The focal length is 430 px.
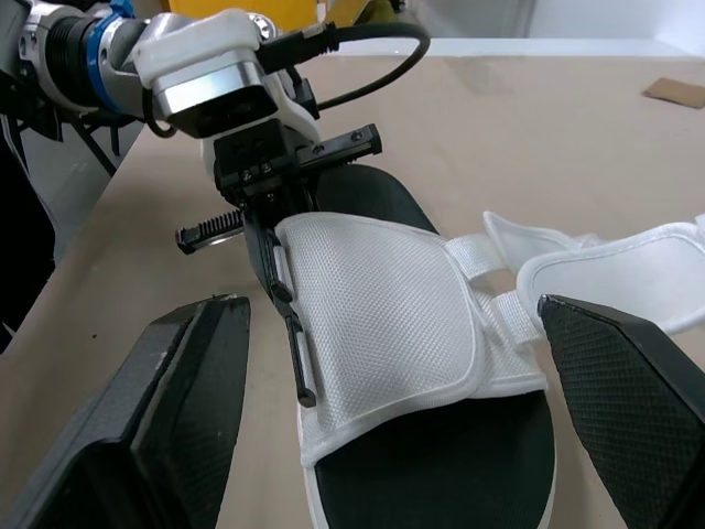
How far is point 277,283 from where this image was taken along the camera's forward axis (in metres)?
0.17

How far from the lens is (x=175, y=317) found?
0.08 meters

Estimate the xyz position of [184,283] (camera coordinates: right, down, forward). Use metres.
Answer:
(-0.097, 0.009, 0.252)

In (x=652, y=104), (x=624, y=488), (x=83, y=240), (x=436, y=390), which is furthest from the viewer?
(x=652, y=104)

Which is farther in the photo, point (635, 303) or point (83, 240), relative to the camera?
point (83, 240)

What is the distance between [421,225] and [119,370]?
0.670 feet

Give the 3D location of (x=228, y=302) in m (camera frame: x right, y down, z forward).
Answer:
(-0.024, 0.007, 0.087)

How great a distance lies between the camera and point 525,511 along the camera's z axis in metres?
0.14

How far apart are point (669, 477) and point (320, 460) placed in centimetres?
11.2

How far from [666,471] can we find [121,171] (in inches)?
15.61

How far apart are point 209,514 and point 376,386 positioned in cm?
8.5

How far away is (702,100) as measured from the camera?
0.50 m

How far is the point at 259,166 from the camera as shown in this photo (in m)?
0.21

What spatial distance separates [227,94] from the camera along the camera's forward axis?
0.533 feet

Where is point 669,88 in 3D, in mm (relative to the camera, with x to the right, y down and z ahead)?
(398, -224, 531)

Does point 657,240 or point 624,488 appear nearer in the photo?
point 624,488

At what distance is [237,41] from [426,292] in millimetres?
121

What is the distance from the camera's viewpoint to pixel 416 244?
0.20 metres

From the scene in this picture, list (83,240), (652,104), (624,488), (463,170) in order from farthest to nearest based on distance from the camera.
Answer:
(652,104)
(463,170)
(83,240)
(624,488)

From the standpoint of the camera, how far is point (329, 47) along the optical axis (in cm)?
19.5

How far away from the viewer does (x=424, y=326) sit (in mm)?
164

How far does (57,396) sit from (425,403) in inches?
6.55

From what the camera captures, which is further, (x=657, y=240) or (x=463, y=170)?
(x=463, y=170)
